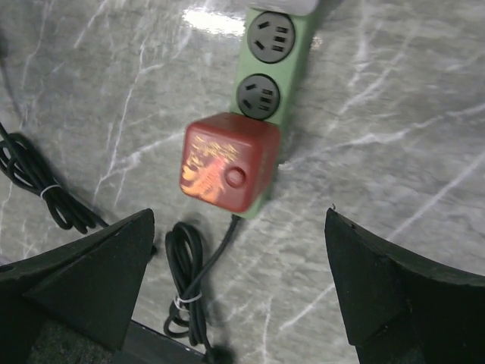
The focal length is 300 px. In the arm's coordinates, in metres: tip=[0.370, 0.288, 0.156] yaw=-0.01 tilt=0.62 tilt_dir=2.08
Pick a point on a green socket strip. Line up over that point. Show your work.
Green socket strip: at (286, 72)
Going straight down, the gripper lands at: (296, 151)
Error right in the image ≈ -0.004 m
Error up in the image ≈ 0.068 m
Image right, in the arm's axes = (cos(yaw), sin(yaw)) = (cos(-0.01), sin(-0.01)) = (1.000, -0.010)
Image up, in the arm's axes = (-sin(yaw), cos(yaw)) = (0.010, 1.000)
Move = error right × image right + error up × image up = -0.004 × (1.000, -0.010) + 0.068 × (0.010, 1.000) = (-0.003, 0.068) m
New position = tip + move = (0.370, 0.288) + (-0.003, 0.068) = (0.367, 0.356) m
Length of the move = √((-0.003)² + 0.068²) = 0.068 m
Lined up before moving (within 0.02 m)? 0.068 ≥ 0.02, so no
